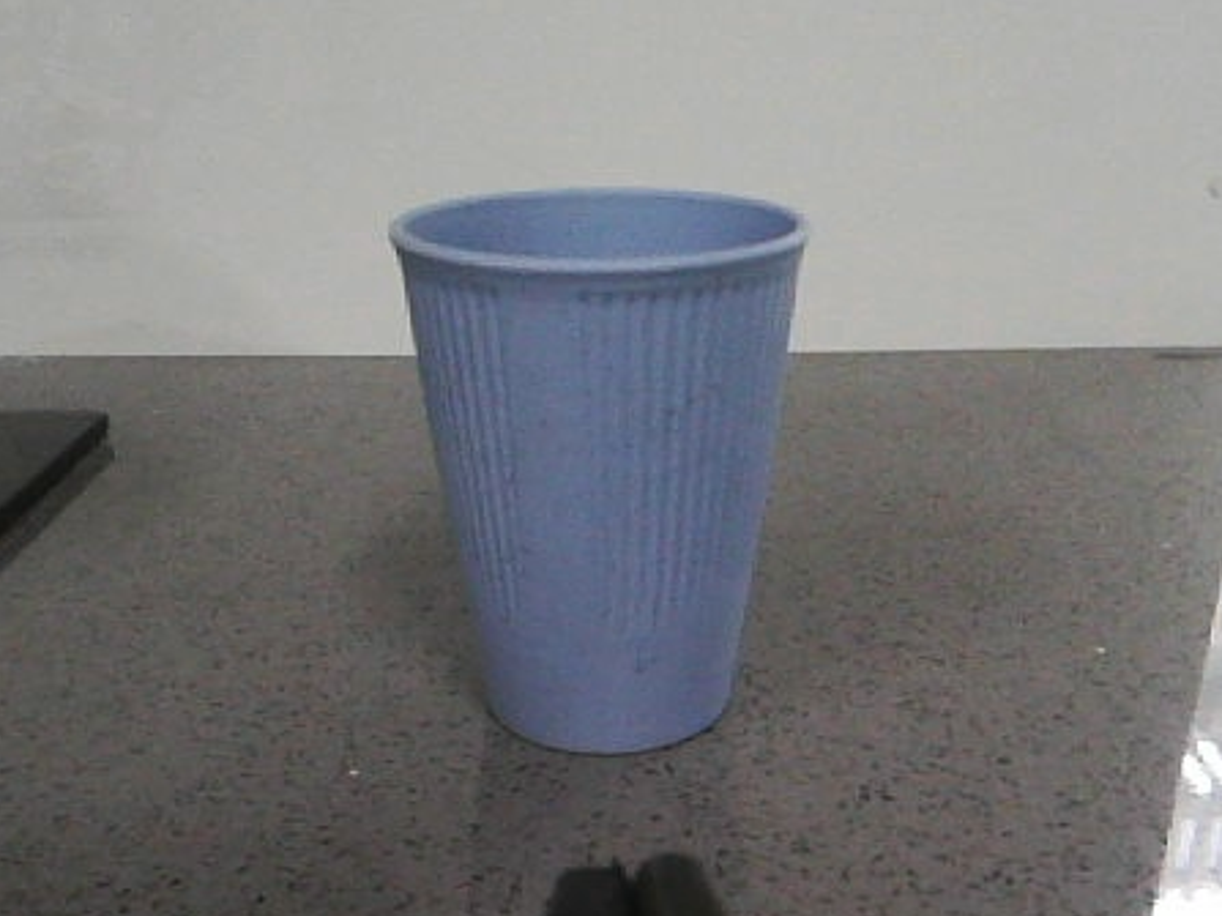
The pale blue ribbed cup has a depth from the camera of 24.3 cm.
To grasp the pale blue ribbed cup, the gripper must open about 6.5 cm.
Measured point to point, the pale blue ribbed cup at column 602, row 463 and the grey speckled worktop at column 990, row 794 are 10.7 cm apart.
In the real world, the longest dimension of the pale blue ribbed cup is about 12.4 cm.
